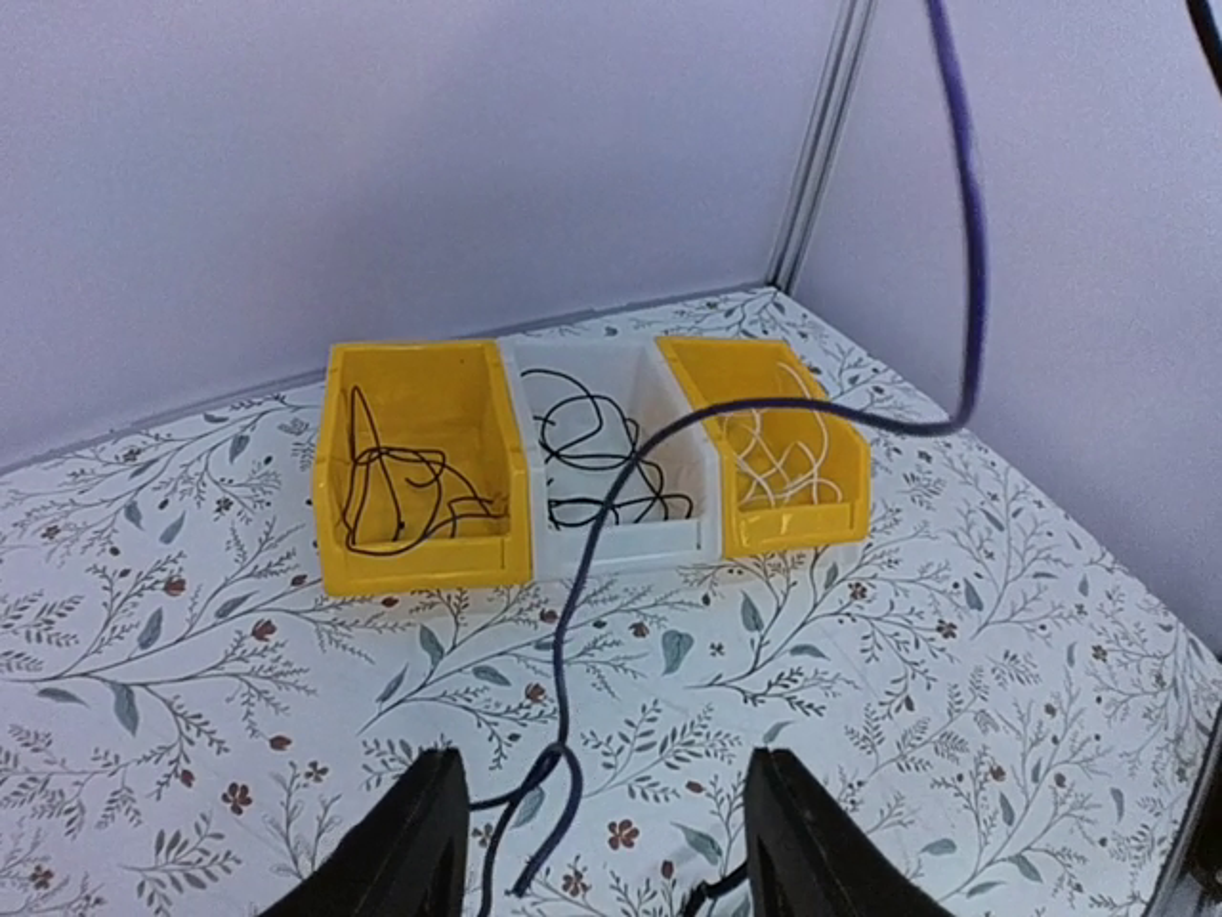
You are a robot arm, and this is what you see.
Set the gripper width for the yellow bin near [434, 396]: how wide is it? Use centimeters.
about 12.1 centimeters
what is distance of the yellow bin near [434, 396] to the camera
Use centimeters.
about 46.5 centimeters
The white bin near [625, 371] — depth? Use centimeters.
about 48.2 centimeters
